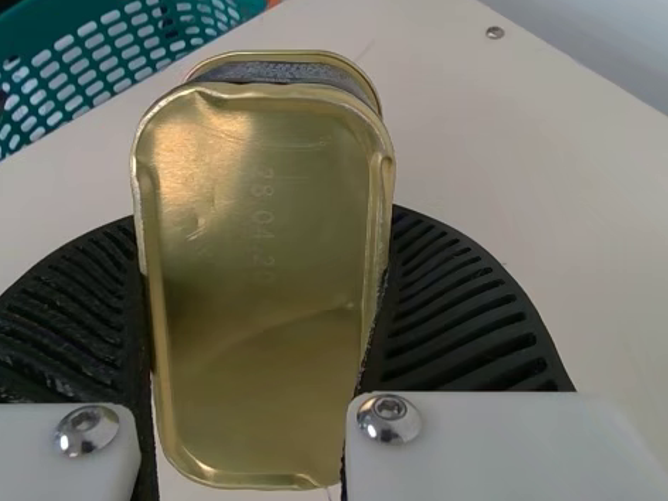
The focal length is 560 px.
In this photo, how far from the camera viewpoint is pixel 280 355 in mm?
106

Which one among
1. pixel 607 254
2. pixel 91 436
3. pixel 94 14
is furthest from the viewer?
pixel 94 14

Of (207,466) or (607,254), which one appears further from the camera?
(607,254)

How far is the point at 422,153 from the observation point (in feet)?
1.308

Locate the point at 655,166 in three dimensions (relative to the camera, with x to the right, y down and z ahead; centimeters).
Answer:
(20.8, -5.5, 36.3)

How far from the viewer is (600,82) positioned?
407mm

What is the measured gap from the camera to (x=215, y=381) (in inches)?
4.22

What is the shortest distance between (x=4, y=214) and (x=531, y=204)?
40.1 cm

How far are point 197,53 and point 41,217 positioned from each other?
0.202m

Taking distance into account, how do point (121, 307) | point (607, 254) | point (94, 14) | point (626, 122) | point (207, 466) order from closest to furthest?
point (121, 307) < point (207, 466) < point (607, 254) < point (626, 122) < point (94, 14)

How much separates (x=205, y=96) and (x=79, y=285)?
39mm

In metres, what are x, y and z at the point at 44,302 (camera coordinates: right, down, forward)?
(-0.048, 0.009, 0.090)

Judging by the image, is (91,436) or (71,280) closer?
(91,436)

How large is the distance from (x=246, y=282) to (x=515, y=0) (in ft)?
1.582

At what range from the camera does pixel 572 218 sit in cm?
35.4

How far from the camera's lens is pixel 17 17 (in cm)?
65.0

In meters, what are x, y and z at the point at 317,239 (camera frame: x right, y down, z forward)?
(-0.003, -0.002, 0.098)

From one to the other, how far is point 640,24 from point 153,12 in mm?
608

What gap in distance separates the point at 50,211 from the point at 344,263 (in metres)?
0.402

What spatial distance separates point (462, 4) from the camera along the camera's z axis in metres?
0.476

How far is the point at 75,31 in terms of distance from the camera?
0.700 metres

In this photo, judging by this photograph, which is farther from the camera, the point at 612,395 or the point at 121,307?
the point at 612,395

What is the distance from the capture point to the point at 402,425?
64 millimetres
